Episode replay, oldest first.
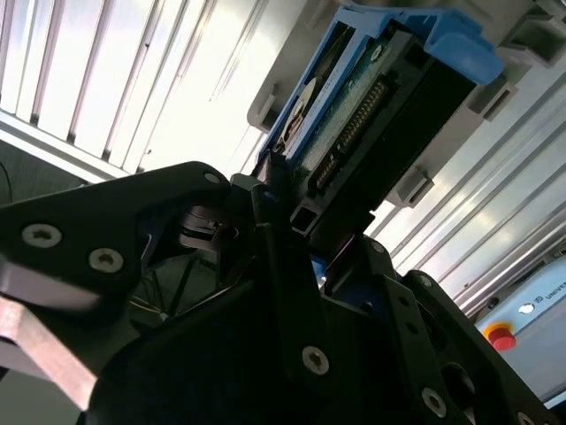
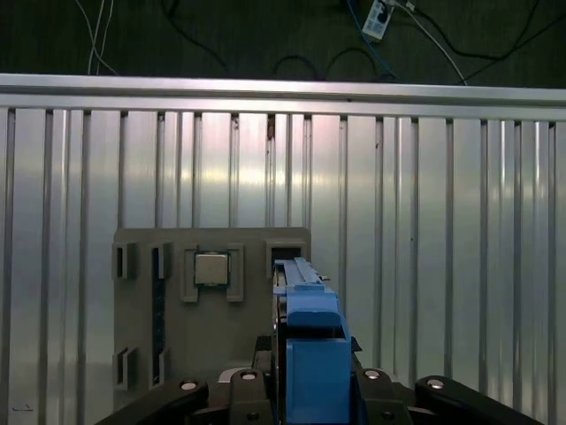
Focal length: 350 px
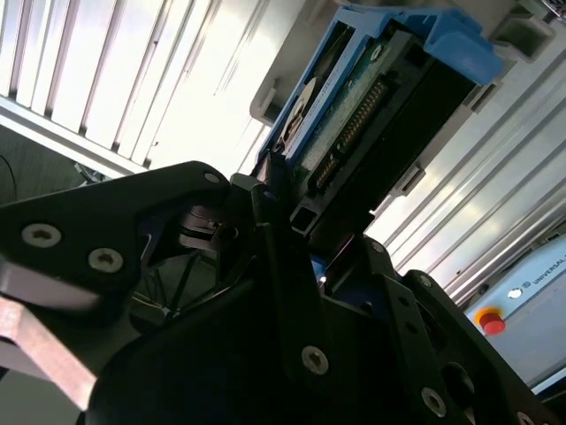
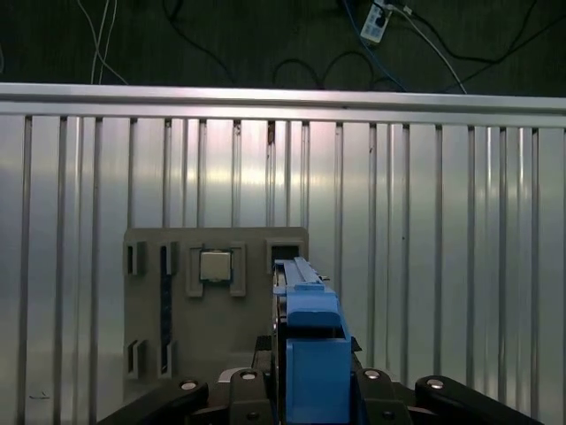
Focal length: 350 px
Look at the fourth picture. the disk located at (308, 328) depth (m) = 0.12
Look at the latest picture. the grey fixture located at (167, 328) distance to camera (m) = 0.39
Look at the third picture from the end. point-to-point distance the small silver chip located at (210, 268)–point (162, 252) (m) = 0.05
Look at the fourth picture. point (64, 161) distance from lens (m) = 0.40
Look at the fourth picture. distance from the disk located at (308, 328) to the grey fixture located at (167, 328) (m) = 0.31
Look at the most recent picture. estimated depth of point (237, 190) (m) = 0.41
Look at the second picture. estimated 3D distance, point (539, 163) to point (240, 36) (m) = 1.09
